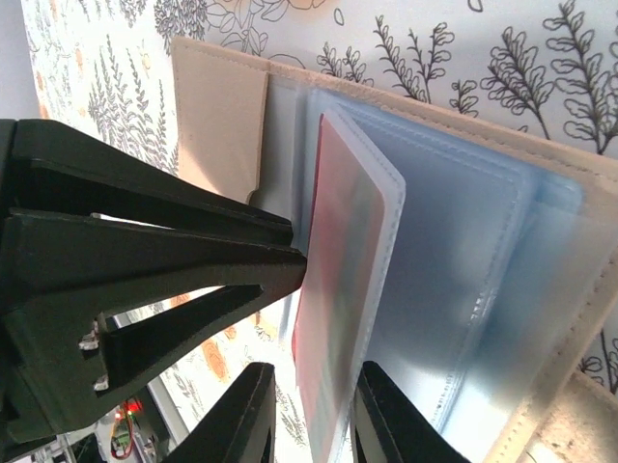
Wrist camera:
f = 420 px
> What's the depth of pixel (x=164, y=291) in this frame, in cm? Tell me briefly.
Approximately 9.5 centimetres.
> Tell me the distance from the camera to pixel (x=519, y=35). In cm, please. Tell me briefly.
Somewhere near 7.5 centimetres.
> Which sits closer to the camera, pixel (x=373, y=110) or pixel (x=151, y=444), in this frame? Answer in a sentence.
Pixel (x=373, y=110) sits closer.
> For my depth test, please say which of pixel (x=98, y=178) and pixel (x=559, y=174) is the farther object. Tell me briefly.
Farther: pixel (x=98, y=178)
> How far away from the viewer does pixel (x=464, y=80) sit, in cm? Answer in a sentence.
The camera is 8.5 centimetres from pixel (x=464, y=80).
